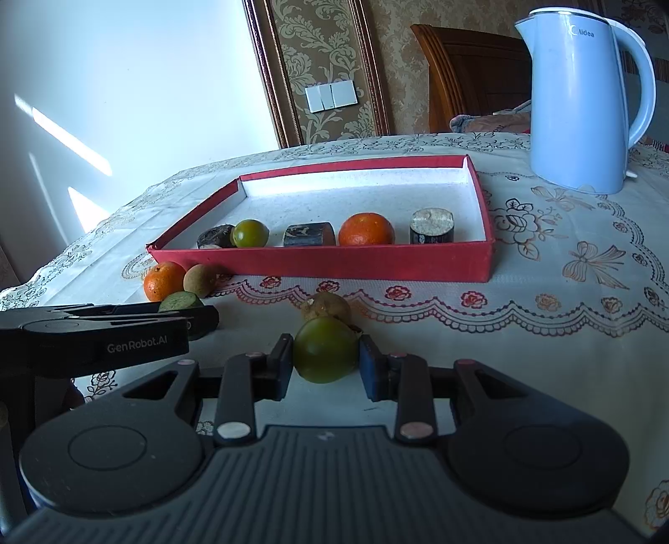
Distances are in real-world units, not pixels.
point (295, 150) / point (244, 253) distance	19.3 inches.
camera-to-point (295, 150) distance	26.4 inches.
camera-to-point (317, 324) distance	5.3 inches.
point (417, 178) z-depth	13.7 inches.
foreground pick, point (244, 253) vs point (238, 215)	Point (244, 253).
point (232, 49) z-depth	31.5 inches.
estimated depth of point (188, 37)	29.2 inches.
